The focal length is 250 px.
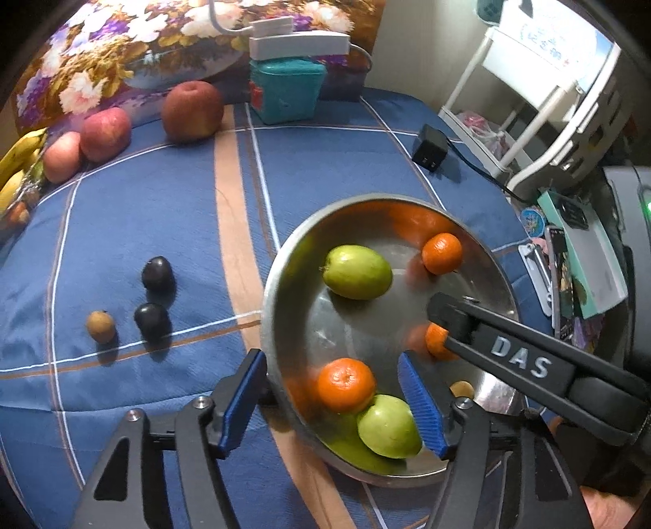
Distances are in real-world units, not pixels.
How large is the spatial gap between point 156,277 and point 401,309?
19.6 cm

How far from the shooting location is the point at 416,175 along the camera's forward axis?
284 mm

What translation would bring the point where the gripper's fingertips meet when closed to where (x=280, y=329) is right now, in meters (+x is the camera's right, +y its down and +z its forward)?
(-0.030, -0.008, 0.020)

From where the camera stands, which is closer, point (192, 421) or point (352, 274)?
point (192, 421)

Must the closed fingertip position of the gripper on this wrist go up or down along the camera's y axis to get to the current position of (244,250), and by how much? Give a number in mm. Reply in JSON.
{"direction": "up", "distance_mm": 63}

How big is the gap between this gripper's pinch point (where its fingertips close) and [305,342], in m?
0.047

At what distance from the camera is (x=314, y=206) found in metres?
0.222

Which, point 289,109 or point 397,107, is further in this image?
point 397,107

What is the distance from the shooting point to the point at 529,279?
0.896 feet

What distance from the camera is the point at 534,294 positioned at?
264 mm

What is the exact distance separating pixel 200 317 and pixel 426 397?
154 mm

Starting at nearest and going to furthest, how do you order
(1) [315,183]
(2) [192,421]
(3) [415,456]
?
(2) [192,421] < (3) [415,456] < (1) [315,183]

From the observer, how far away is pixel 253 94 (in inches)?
9.45

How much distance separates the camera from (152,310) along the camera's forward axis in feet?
0.460

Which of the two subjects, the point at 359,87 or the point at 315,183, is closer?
the point at 315,183

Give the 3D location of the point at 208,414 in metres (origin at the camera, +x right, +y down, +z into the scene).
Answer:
(-0.040, 0.043, 0.068)

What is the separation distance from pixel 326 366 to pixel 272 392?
3.9cm

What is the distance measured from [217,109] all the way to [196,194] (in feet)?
0.375

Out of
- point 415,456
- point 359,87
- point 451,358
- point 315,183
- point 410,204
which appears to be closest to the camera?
point 415,456

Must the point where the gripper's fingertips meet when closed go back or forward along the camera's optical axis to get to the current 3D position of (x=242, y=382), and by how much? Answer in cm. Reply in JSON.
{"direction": "back", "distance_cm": 4.2}

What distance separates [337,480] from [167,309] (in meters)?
0.177

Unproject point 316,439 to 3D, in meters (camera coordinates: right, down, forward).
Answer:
(-0.007, 0.087, 0.123)

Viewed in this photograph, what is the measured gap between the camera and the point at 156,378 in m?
0.138

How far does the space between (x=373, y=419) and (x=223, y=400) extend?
9.7 centimetres

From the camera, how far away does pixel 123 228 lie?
16.9cm

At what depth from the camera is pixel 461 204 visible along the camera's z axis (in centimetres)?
28.5

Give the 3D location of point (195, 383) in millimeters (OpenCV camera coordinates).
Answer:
(-92, 67, 145)
